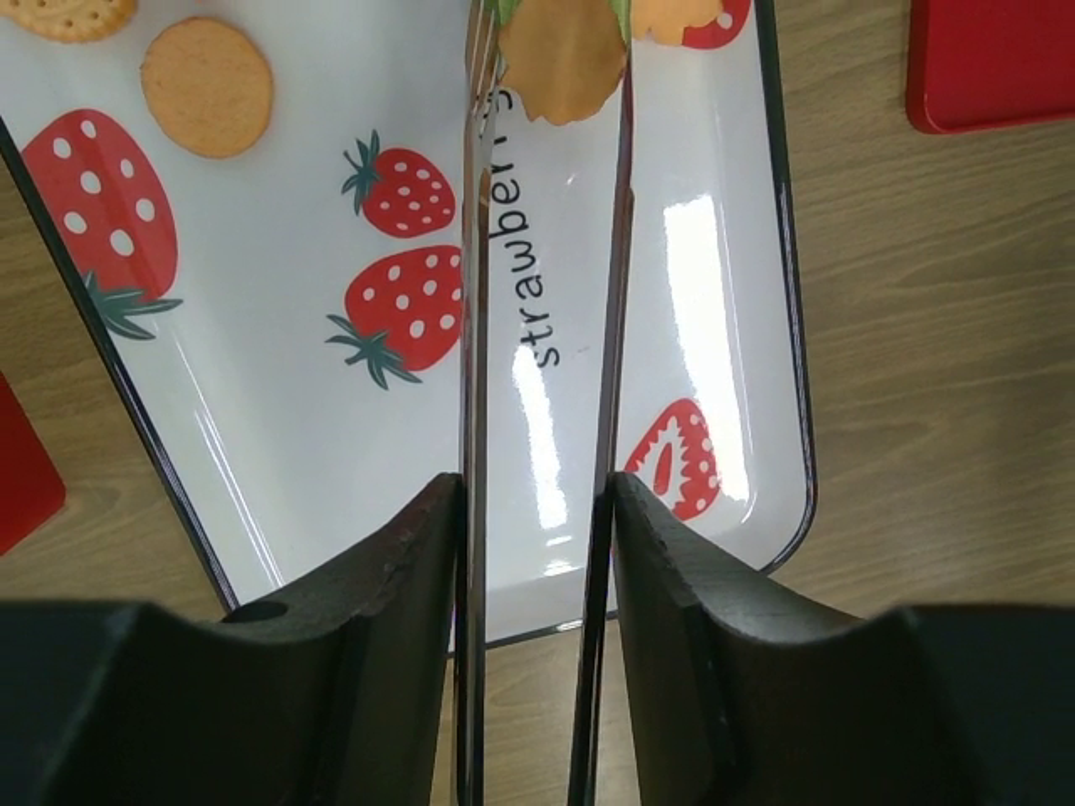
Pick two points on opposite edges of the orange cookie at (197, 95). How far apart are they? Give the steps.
Real span ≈ 4.3 cm
Opposite edges: (158, 123), (258, 52)
Apparent span = √((258 - 158)² + (123 - 52)²) = 123 px
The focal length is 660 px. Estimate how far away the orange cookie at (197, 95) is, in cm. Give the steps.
Depth = focal length · real span / apparent span = 660 · 4.3 / 123 = 23.1 cm
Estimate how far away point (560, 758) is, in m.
0.356
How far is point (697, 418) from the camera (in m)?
0.288
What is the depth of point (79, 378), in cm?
26.2
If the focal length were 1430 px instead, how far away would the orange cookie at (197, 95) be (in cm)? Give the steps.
Depth = focal length · real span / apparent span = 1430 · 4.3 / 123 = 50.0 cm
